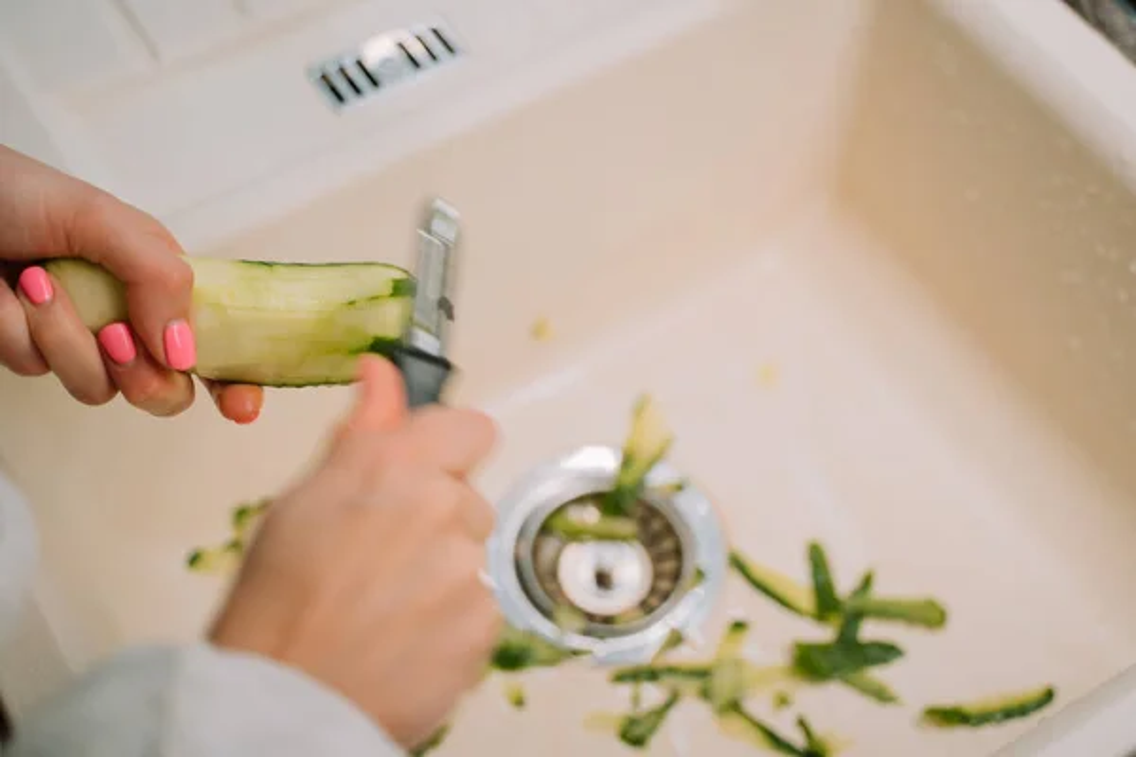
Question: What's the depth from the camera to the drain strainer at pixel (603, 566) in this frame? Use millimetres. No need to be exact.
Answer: about 913 millimetres

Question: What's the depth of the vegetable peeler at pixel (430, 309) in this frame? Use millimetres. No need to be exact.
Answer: about 675 millimetres

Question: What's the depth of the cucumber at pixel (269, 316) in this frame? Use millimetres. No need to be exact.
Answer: about 713 millimetres

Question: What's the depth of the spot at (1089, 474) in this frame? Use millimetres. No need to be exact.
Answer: about 875 millimetres

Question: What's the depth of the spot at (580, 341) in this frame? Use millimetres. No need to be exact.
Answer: about 967 millimetres

